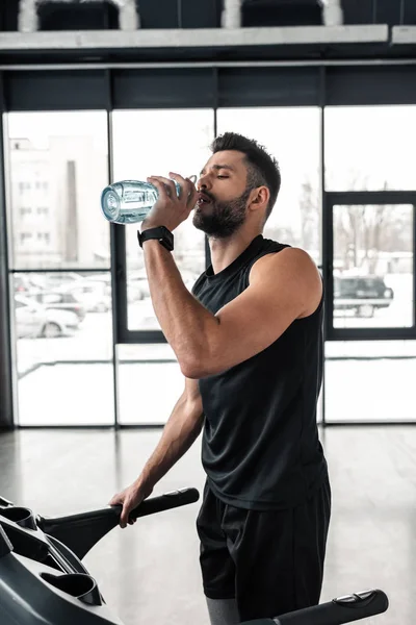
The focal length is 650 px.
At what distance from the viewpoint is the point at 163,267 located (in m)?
1.31

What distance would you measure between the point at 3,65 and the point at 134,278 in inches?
79.7

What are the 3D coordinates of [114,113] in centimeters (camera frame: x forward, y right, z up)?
(541, -77, 166)

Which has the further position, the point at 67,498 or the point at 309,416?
the point at 67,498

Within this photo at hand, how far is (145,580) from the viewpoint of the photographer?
297cm

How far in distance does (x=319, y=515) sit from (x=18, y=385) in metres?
4.68

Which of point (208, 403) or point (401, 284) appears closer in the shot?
point (208, 403)

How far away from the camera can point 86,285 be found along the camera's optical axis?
18.5 feet

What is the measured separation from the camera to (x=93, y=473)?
4.41 m

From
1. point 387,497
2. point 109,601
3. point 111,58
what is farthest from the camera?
point 111,58

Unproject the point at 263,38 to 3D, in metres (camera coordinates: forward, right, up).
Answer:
(4.43, 0.38, 1.87)

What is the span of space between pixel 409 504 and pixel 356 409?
1948 mm

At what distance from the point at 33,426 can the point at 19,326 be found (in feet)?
2.91

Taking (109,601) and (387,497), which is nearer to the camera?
(109,601)

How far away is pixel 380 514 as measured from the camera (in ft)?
12.1

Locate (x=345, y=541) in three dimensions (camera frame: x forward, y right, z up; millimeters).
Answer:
(3361, 713, -1181)

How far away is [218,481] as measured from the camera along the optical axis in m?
1.44

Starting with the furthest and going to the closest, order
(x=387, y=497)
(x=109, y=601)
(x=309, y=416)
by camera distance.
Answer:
1. (x=387, y=497)
2. (x=109, y=601)
3. (x=309, y=416)

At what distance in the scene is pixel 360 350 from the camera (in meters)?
5.87

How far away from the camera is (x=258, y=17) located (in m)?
5.27

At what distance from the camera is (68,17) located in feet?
17.6

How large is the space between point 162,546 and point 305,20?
418 cm

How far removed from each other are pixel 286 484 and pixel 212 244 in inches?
23.1
